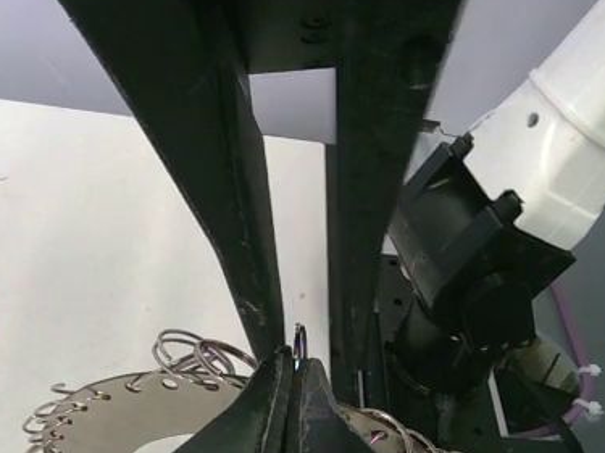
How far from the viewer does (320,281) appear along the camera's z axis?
45.5 centimetres

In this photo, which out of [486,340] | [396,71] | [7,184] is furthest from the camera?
[7,184]

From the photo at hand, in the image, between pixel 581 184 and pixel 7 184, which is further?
pixel 7 184

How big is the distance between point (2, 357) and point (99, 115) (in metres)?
0.261

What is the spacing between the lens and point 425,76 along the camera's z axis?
0.106 metres

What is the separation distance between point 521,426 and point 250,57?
32.2cm

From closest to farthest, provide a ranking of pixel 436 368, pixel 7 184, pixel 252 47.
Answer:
pixel 252 47
pixel 436 368
pixel 7 184

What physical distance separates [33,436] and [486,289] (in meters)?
0.242

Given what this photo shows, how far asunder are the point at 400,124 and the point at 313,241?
0.377m

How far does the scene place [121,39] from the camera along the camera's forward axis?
0.101m

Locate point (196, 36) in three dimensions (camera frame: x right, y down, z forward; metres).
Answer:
(-0.017, -0.029, 0.103)

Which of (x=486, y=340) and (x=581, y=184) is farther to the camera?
(x=486, y=340)

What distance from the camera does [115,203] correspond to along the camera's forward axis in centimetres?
48.2

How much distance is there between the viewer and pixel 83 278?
422 millimetres

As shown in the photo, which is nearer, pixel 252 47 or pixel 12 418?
pixel 252 47

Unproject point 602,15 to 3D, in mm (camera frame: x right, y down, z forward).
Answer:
(125, -88, 270)

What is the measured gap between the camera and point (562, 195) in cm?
27.9

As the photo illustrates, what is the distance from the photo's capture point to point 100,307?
40.5 centimetres

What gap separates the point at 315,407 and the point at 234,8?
8.1 centimetres

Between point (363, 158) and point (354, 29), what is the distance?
2.4 cm

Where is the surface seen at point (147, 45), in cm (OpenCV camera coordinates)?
(-2.4, -2.8, 10.2)

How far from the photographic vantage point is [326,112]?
2.066 feet

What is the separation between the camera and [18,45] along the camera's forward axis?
1.916 feet
